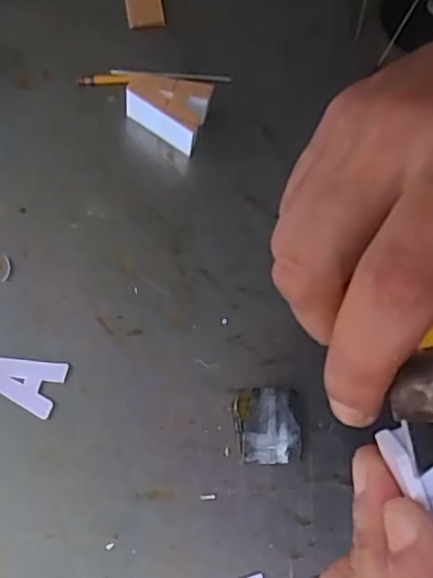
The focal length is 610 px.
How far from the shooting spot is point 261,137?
710 mm

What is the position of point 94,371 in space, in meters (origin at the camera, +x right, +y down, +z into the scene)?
(-0.121, 0.082, 0.582)

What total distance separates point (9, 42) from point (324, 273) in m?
0.681

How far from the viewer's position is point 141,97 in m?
0.673

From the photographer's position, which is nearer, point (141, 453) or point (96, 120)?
point (141, 453)

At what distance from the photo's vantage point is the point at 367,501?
0.531 ft

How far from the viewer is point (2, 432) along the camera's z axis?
55.3cm

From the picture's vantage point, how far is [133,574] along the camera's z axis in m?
0.518

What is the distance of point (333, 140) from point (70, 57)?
61.5cm

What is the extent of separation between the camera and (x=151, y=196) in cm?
67.4

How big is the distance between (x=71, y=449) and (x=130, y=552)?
111 millimetres

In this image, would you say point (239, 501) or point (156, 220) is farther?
point (156, 220)

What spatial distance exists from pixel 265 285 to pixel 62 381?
0.227m

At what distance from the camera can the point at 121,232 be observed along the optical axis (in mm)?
649

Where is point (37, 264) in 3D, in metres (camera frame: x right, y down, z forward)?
(-0.187, -0.023, 0.623)

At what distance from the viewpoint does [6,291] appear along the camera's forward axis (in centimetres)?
60.7

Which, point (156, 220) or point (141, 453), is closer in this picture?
point (141, 453)

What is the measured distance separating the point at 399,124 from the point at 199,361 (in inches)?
17.65

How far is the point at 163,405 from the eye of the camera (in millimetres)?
580

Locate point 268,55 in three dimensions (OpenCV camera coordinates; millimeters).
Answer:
(58, -287, 840)

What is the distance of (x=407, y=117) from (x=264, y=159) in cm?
53.3
